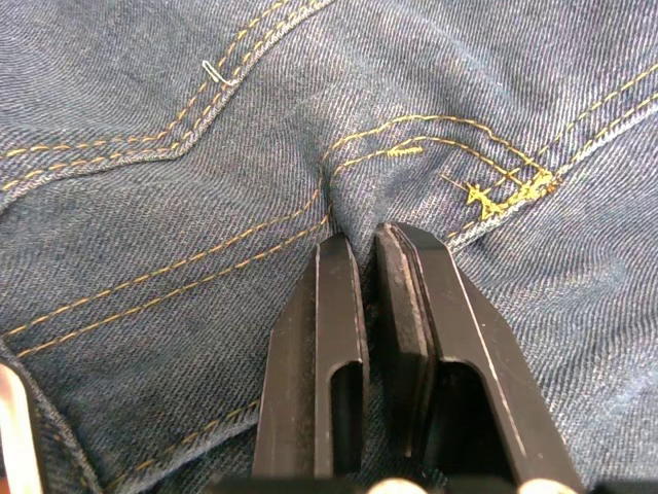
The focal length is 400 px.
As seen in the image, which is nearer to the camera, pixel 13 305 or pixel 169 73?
pixel 13 305

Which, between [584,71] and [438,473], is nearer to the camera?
[438,473]

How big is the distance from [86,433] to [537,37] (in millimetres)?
143

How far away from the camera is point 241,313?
90mm

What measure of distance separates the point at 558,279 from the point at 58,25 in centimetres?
15.9

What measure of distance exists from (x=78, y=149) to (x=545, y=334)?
0.12 m

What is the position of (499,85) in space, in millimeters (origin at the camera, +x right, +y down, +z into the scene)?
(45, -42, 106)

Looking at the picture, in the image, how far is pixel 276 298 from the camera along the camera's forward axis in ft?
0.30

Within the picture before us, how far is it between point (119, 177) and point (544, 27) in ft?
0.39

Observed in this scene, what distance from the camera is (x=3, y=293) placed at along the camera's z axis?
85 millimetres

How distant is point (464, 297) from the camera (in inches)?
2.62

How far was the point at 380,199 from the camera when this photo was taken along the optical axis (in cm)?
9.5

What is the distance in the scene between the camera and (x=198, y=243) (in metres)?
0.10

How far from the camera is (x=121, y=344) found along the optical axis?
8.8cm

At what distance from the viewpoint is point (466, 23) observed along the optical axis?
0.11 m

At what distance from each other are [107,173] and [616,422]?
0.13 meters

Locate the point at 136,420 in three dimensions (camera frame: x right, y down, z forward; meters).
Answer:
(-0.040, 0.036, 0.081)

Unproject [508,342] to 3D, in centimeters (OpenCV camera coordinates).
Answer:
(2.7, 1.5, 6.1)

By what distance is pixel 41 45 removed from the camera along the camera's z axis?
12.1 centimetres

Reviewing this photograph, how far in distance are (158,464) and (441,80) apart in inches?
4.39
